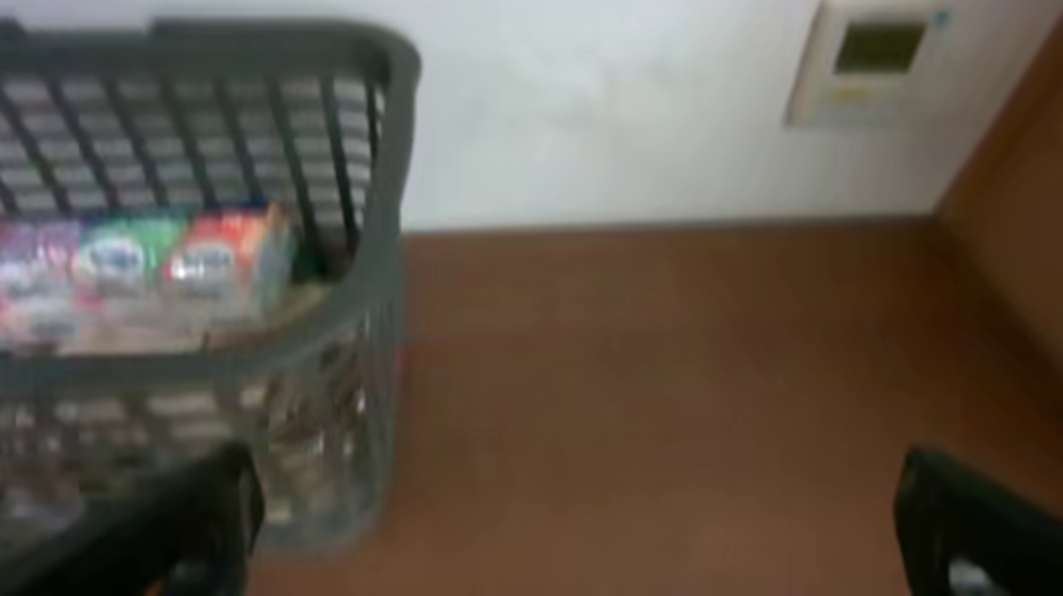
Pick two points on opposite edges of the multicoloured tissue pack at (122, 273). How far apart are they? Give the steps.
Actual size: about 6.5 cm
Endpoints: (119, 218), (125, 324)
Size in the image = sqrt((125 - 119)^2 + (324 - 218)^2) = 106 px
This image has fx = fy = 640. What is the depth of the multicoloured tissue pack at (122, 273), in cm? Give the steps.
Depth = focal length * actual size / size in the image = 640 * 6.5 / 106 = 39.2 cm
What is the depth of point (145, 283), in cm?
37.8
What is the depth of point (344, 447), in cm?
36.0
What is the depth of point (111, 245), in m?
0.380
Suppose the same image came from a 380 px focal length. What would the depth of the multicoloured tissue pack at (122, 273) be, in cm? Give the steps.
Depth = focal length * actual size / size in the image = 380 * 6.5 / 106 = 23.3 cm
